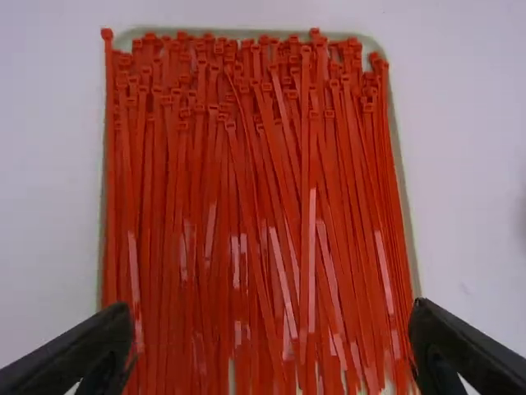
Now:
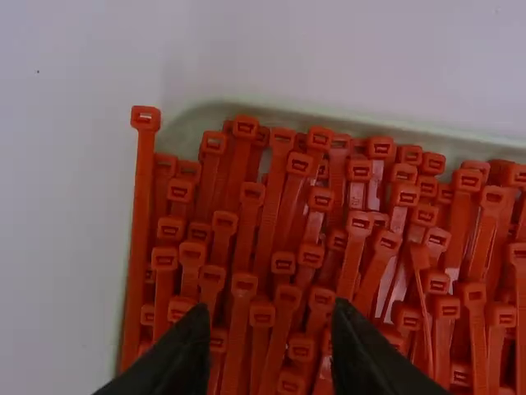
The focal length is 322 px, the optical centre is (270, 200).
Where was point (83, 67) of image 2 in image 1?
[74, 26]
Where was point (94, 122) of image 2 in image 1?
[82, 46]
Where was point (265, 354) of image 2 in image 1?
[171, 119]
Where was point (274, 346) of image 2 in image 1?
[175, 115]
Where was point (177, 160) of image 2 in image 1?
[122, 52]
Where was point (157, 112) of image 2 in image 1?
[111, 30]
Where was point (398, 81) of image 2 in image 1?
[214, 17]
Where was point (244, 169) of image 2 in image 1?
[152, 53]
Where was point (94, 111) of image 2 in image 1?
[82, 42]
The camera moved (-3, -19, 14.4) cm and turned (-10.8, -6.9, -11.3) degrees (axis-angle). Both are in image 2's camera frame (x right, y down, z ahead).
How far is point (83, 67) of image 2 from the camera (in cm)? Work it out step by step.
In image 1: (74, 26)
Lens distortion: small
Without the rotation = (74, 26) rotated by (10.8, 6.9, 11.3) degrees = (146, -84)
Shift in y = -84 - 67 = -151 px
Pixels from centre = -84 - 200 = -284 px
Depth = (focal length · move down - pixels from centre · move ahead) / shift = (322 · (-19) - (-284) · 14.4) / (-151) = (-6118 - (-4089.6)) / (-151) = -2028.4 / (-151) = 13.4 cm
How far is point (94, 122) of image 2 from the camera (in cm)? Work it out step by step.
In image 1: (82, 46)
Lens distortion: small
Without the rotation = (82, 46) rotated by (10.8, 6.9, 11.3) degrees = (152, -59)
Shift in y = -59 - 122 = -181 px
Pixels from centre = -59 - 200 = -259 px
Depth = (focal length · move down - pixels from centre · move ahead) / shift = (322 · (-19) - (-259) · 14.4) / (-181) = (-6118 - (-3729.6)) / (-181) = -2388.4 / (-181) = 13.2 cm
